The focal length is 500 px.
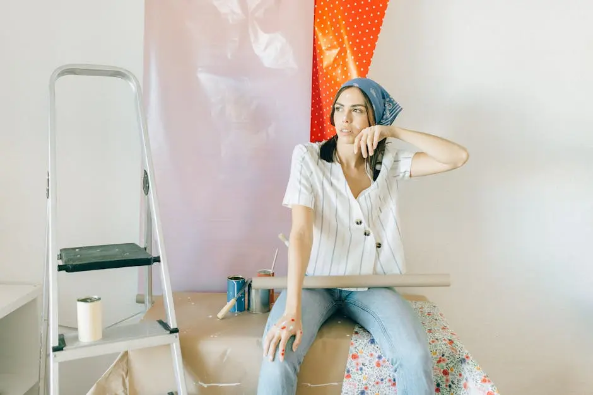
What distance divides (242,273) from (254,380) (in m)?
0.46

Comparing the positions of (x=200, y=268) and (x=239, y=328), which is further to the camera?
(x=200, y=268)

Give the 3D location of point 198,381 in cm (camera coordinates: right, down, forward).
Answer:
(-28, 53, 143)

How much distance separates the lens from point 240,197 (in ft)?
5.85

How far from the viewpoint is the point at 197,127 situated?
176cm

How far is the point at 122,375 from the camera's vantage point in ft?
4.57

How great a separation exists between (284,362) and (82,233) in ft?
3.26

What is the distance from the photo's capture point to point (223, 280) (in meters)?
1.81

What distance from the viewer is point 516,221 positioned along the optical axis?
1.94m

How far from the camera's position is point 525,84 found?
189 centimetres

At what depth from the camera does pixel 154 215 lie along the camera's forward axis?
1.41 metres

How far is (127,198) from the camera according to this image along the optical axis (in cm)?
183

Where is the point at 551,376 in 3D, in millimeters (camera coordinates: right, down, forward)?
(1022, 718, 2000)

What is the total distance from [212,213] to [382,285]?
0.67 metres

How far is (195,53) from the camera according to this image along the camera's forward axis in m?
1.74

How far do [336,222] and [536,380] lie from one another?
1162mm

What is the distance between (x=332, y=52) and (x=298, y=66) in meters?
0.13

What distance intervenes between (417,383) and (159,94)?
1235mm

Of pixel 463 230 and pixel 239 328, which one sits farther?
pixel 463 230

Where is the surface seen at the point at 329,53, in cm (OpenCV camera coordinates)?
(11, -50, 173)
